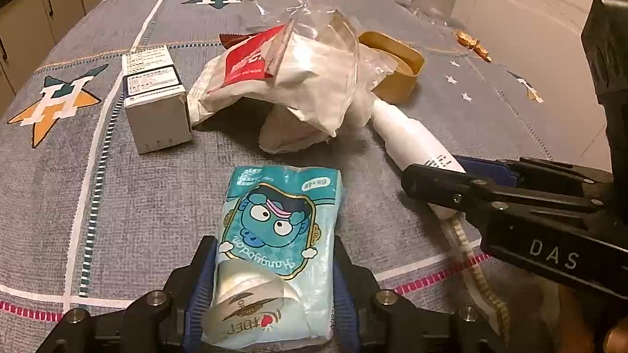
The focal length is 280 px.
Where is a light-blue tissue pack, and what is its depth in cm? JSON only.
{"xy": [272, 291], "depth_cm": 9.6}
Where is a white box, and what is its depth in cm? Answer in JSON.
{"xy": [154, 104], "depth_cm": 14.0}
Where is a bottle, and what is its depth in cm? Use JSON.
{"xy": [408, 141], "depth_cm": 15.7}
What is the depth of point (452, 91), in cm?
24.5
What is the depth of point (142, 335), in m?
0.06
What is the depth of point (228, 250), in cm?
10.4
